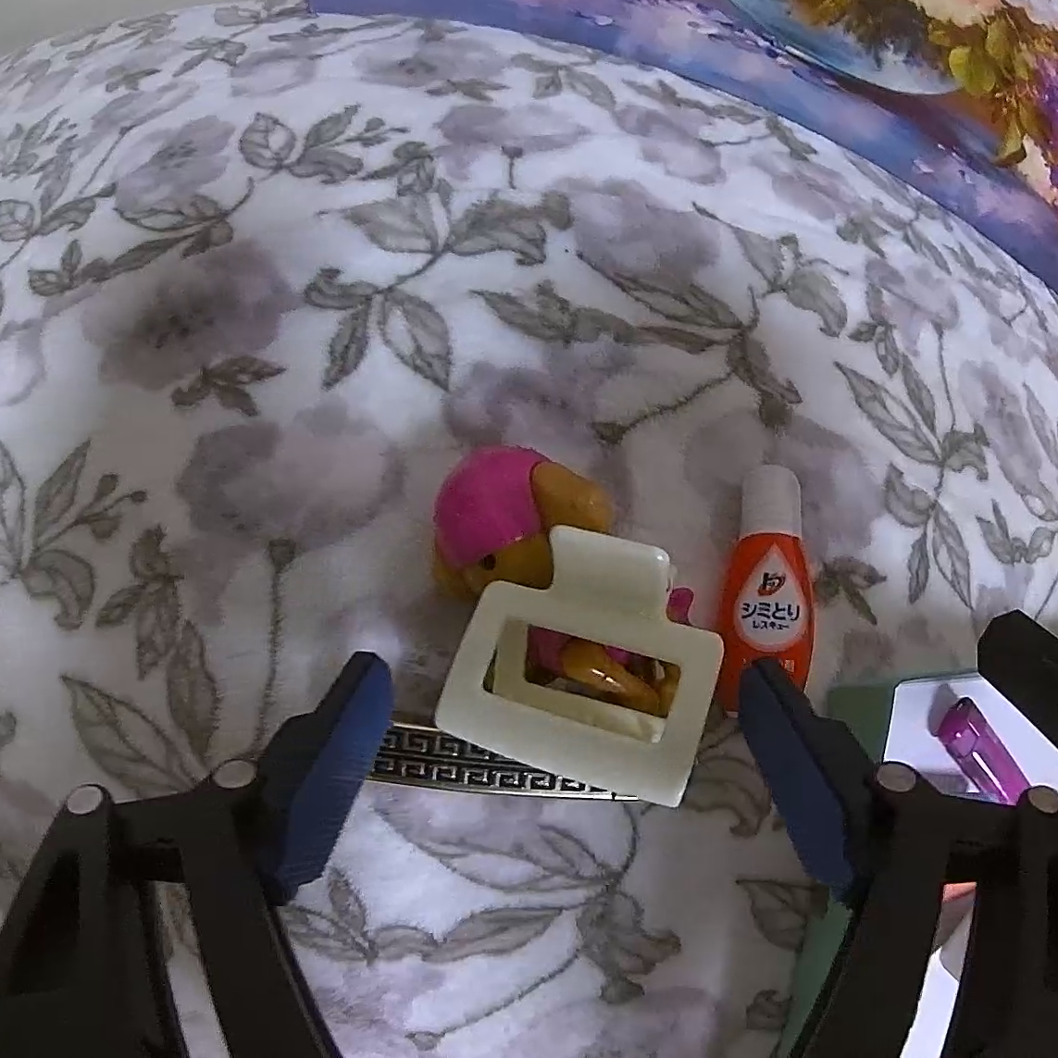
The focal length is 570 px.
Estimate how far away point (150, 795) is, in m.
0.113
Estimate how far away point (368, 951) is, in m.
0.114
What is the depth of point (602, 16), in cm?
23.1
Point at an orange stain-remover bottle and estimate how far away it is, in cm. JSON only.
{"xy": [768, 583], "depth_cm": 15.1}
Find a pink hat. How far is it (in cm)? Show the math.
Location: (485, 500)
Opposite edges: (485, 556), (492, 447)
Size in pixels = sqrt((492 - 485)**2 + (556 - 447)**2) = 109 px
Actual size ~ 2.6 cm
Distance from the camera = focal length * actual size / size in pixels = 570 * 2.6 / 109 = 13.6 cm
